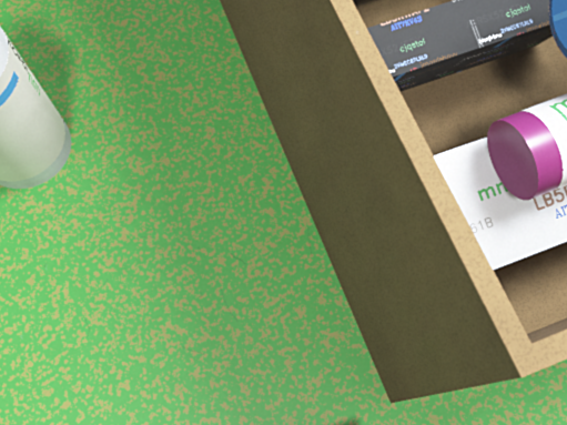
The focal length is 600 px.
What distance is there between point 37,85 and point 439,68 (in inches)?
10.93

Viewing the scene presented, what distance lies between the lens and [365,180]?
0.278 m

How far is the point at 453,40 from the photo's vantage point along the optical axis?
0.394 m

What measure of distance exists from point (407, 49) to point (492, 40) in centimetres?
5.9

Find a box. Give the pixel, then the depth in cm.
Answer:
(466, 31), 39.6 cm

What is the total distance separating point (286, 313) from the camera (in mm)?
416

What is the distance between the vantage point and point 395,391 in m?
0.371

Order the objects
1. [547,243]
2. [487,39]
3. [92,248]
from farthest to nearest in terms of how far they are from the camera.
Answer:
[92,248], [487,39], [547,243]

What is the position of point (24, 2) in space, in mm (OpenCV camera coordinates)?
(-221, -179, 500)

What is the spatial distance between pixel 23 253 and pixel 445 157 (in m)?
0.299

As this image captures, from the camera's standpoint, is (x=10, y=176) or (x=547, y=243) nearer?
(x=547, y=243)

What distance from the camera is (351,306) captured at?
0.414 metres

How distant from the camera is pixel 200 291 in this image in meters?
0.420

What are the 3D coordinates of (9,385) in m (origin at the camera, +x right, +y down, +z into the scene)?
(-0.183, 0.115, 0.396)

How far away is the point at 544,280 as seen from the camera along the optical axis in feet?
1.394

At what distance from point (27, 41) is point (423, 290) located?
39.9 centimetres

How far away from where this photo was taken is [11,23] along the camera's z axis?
49.3cm
